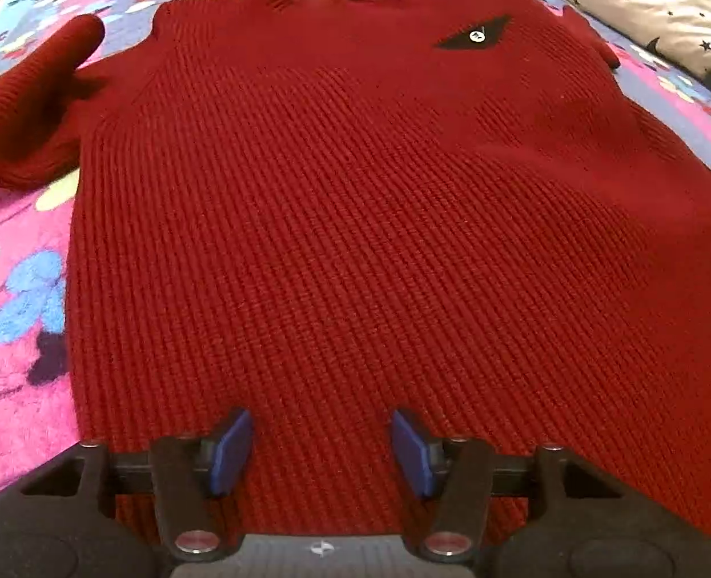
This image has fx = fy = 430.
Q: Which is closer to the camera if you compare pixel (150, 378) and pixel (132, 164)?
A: pixel (150, 378)
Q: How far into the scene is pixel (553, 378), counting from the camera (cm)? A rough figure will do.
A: ~15 cm
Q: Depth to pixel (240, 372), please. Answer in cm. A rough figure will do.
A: ~15 cm
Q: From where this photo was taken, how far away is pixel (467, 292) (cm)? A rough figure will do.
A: ~18 cm
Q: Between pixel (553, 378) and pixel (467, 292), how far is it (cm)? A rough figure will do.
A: ~5 cm
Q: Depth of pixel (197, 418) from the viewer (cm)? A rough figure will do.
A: ~13 cm
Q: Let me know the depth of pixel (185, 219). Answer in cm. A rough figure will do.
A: ~19 cm
